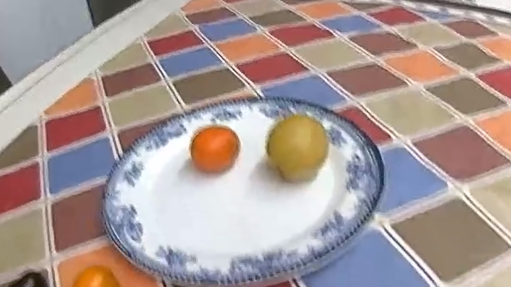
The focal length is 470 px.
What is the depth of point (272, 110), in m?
0.42
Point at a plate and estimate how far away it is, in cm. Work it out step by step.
Pixel: (239, 228)
Endpoints: (102, 214), (383, 174)
Span in the image = sqrt((383 - 102)^2 + (214 - 174)^2) = 284 px
Physical span ≈ 21.1 cm
Depth = focal length * physical span / span in the image = 470 * 21.1 / 284 = 34.9 cm
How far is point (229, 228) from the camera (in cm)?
31.9
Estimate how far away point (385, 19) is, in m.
0.61
